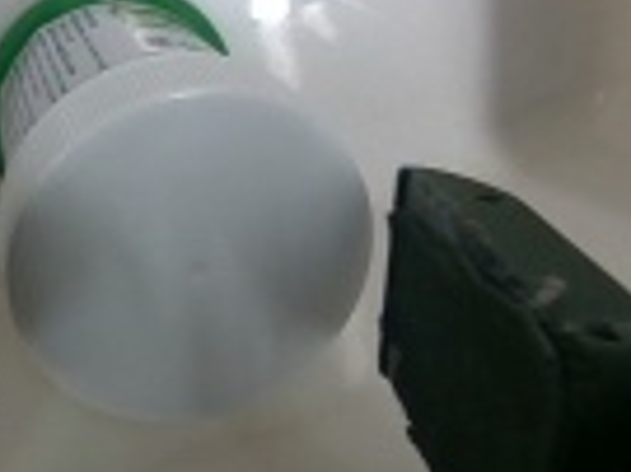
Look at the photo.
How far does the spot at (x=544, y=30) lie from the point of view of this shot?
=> 6.9 inches
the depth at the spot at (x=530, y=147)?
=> 7.1 inches
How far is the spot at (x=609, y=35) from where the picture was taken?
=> 7.0 inches
